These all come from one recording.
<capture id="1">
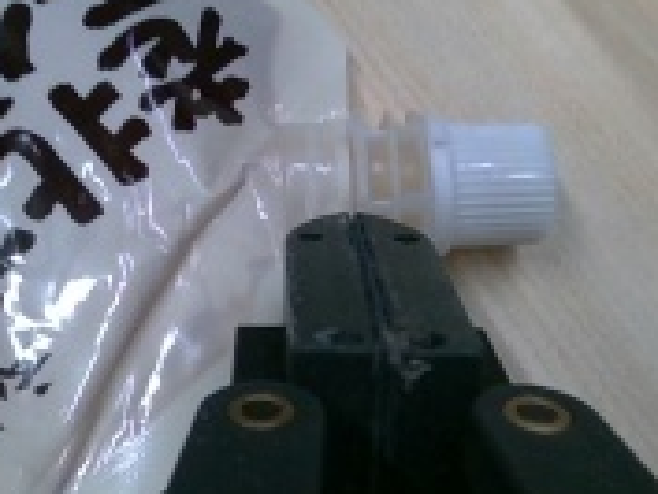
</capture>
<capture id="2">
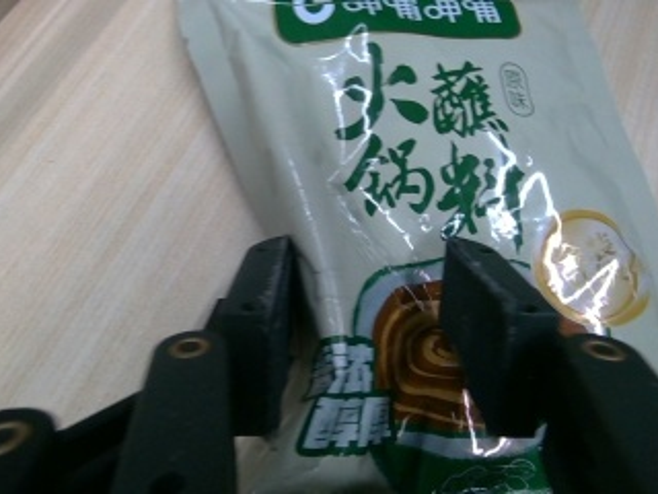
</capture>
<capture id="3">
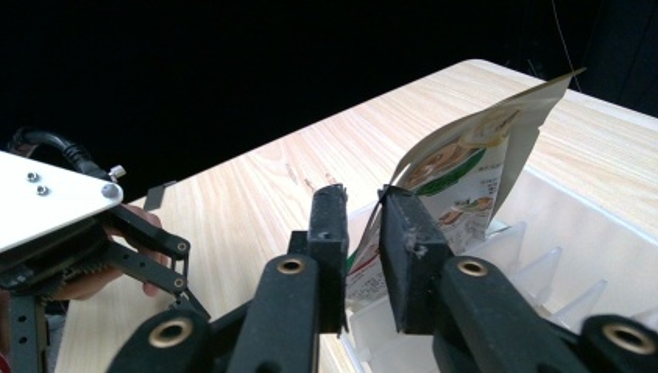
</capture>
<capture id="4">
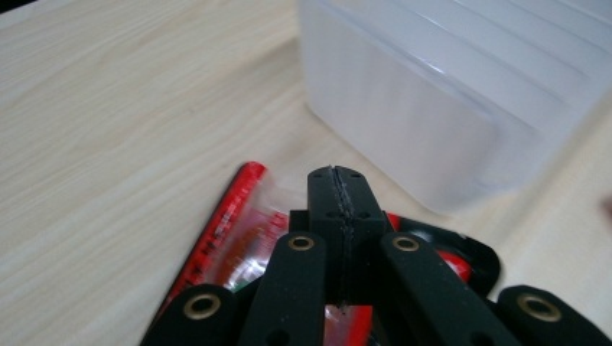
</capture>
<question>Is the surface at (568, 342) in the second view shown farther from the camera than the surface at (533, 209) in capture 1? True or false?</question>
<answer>False</answer>
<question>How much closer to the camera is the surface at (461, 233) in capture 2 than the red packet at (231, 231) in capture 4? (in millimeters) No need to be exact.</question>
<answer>66 millimeters</answer>
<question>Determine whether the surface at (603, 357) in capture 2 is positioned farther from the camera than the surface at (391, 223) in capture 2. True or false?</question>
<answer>False</answer>
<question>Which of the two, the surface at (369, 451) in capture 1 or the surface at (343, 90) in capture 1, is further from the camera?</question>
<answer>The surface at (343, 90) in capture 1</answer>
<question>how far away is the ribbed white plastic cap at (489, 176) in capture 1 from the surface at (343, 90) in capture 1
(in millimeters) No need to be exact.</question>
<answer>28 millimeters</answer>
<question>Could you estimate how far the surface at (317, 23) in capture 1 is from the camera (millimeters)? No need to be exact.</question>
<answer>133 millimeters</answer>
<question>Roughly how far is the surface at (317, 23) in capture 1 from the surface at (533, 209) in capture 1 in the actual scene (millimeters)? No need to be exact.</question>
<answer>47 millimeters</answer>
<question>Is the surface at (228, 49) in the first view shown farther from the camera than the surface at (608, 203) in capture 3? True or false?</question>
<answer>False</answer>
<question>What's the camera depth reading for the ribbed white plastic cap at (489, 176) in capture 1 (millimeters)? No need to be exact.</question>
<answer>116 millimeters</answer>
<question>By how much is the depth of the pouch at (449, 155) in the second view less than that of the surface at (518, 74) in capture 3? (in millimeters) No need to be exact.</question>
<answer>353 millimeters</answer>
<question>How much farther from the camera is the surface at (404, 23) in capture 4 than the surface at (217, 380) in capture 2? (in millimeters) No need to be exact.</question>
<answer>151 millimeters</answer>
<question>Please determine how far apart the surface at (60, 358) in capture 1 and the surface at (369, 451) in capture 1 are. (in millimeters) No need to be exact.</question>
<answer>43 millimeters</answer>
